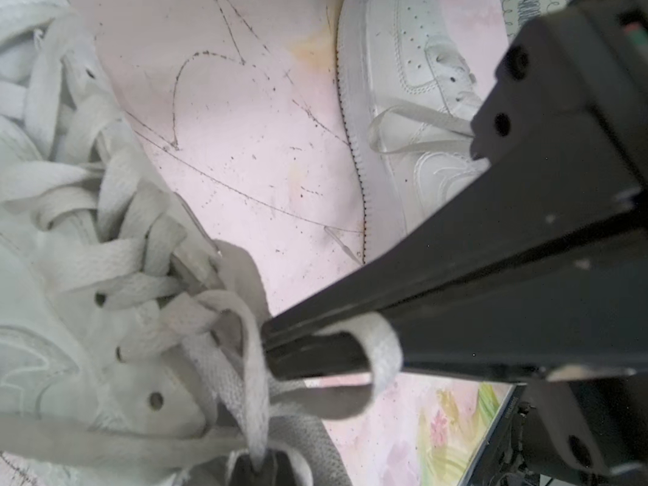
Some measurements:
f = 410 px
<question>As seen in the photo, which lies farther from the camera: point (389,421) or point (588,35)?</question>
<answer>Point (389,421).</answer>
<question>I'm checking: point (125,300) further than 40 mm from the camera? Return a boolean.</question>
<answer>True</answer>
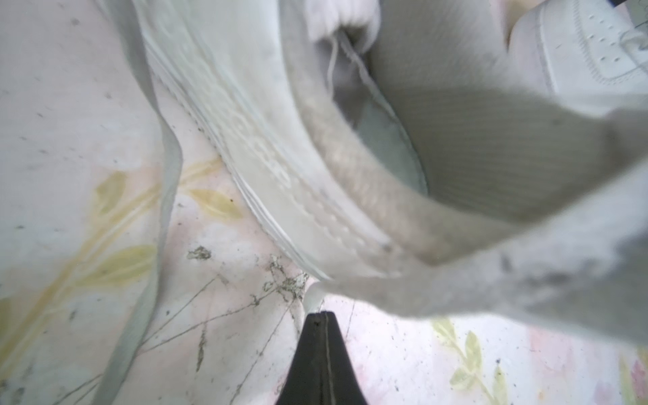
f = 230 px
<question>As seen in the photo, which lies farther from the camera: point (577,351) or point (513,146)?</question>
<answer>Point (577,351).</answer>
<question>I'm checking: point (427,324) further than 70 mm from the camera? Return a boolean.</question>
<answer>True</answer>
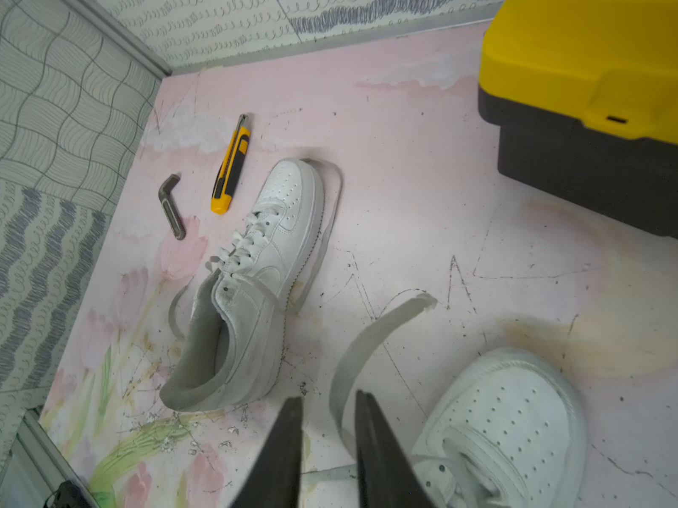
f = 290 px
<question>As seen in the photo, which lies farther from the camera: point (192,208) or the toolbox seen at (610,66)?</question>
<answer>Point (192,208).</answer>
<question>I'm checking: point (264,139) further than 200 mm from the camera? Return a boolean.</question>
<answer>True</answer>
